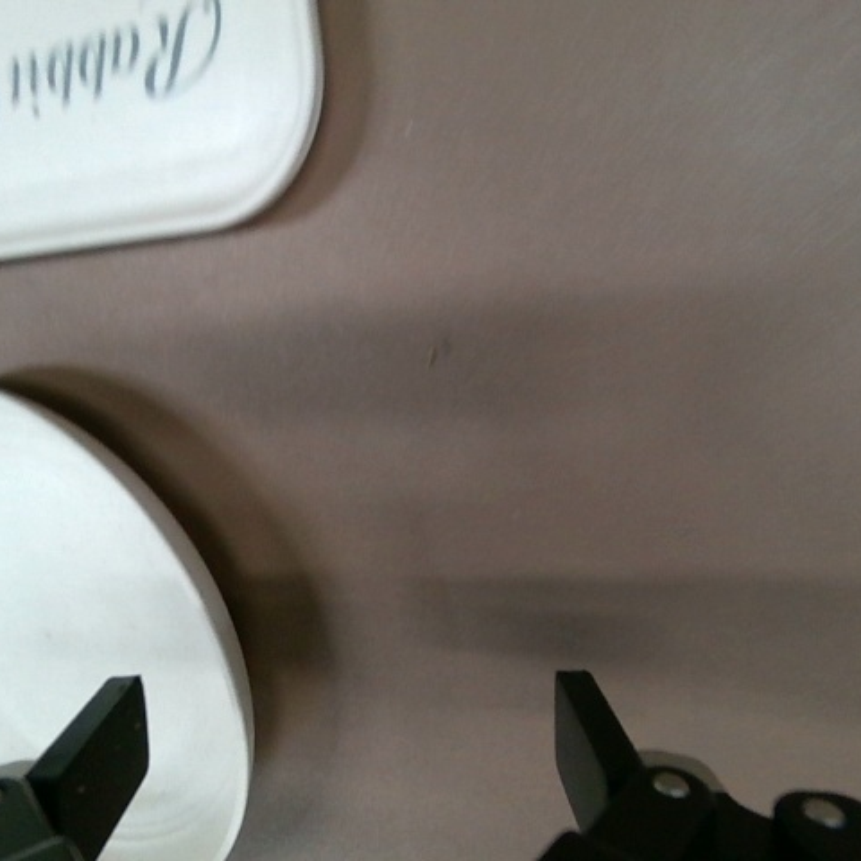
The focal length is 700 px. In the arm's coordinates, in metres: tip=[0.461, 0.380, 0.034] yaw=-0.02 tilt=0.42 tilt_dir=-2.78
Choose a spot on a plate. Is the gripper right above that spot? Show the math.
Plate: at (0, 592)
Going straight down, the gripper lands at: (405, 614)
Error right in the image ≈ -0.163 m
Error up in the image ≈ -0.023 m, ignoring height (the point only appears above the landing spot because of the viewpoint)
Image right, in the arm's axes = (cos(yaw), sin(yaw)) = (cos(-0.02), sin(-0.02)) = (1.000, -0.020)
Image up, in the arm's axes = (-sin(yaw), cos(yaw)) = (0.020, 1.000)
Move = error right × image right + error up × image up = -0.163 × (1.000, -0.020) + (-0.023) × (0.020, 1.000) = (-0.163, -0.020) m
Target = tip + move = (0.461, 0.380) + (-0.163, -0.020) = (0.298, 0.360) m
Distance to move = √((-0.163)² + (-0.020)²) = 0.164 m
Lined up (within 0.02 m)? 0.164 ≥ 0.02, so no
